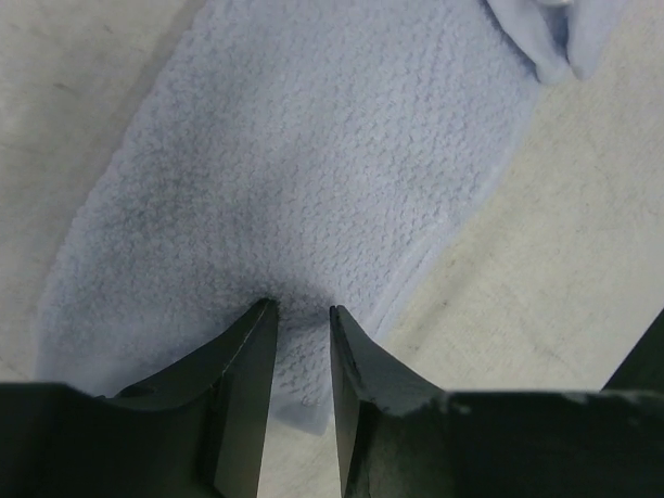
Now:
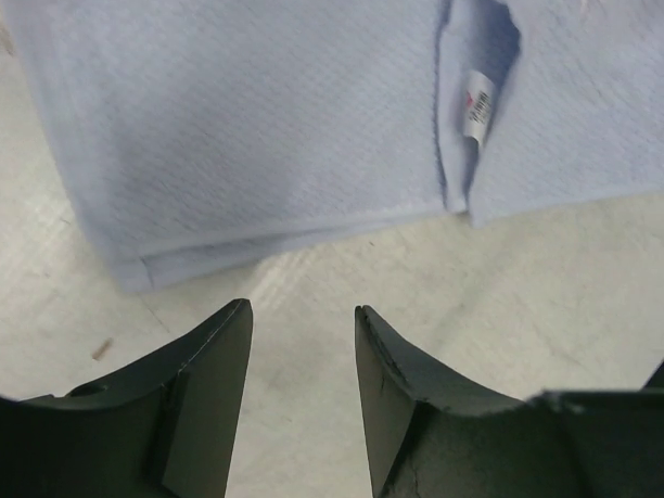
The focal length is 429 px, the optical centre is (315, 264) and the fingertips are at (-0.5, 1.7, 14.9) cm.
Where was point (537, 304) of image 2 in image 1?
[526, 296]
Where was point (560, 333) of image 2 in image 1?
[545, 327]
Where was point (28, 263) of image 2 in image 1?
out of view
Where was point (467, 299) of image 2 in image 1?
[451, 295]
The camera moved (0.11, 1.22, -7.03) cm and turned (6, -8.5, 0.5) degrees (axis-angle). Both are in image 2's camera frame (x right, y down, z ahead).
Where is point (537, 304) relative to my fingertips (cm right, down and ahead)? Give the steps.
Same point in image 1: (526, 296)
Lens distortion: small
Without the rotation = (526, 296) rotated by (-6, 8.5, -0.5) degrees = (616, 345)
Shift in x = 616 − 537 = 79 px
Pixels from centre = 616 − 315 = 301 px
Depth = (focal length × move right − pixels from centre × move ahead) ÷ shift = (429 × 0.11 − 301 × (-7.03)) ÷ 79 = (47.19 − (-2116.03)) ÷ 79 = 2163.22 ÷ 79 = 27.4 cm
Right of the camera ≈ 14.3 cm
Down from the camera ≈ 2.6 cm
Offset = (right, down, depth) − fingertips = (14.3, 2.6, 27.4) − (-0.5, 1.7, 14.9) = (14.8, 0.9, 12.5) cm
Is that point where the fingertips would close? no
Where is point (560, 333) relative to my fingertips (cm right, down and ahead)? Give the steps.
Same point in image 1: (545, 327)
Lens distortion: small
Without the rotation = (545, 327) rotated by (-6, 8.5, -0.5) degrees = (642, 380)
Shift in x = 642 − 560 = 82 px
Pixels from centre = 642 − 315 = 327 px
Depth = (focal length × move right − pixels from centre × move ahead) ÷ shift = (429 × 0.11 − 327 × (-7.03)) ÷ 82 = (47.19 − (-2298.81)) ÷ 82 = 2346 ÷ 82 = 28.6 cm
Right of the camera ≈ 16.5 cm
Down from the camera ≈ 4.7 cm
Offset = (right, down, depth) − fingertips = (16.5, 4.7, 28.6) − (-0.5, 1.7, 14.9) = (17.0, 3.0, 13.7) cm
Is that point where the fingertips would close? no
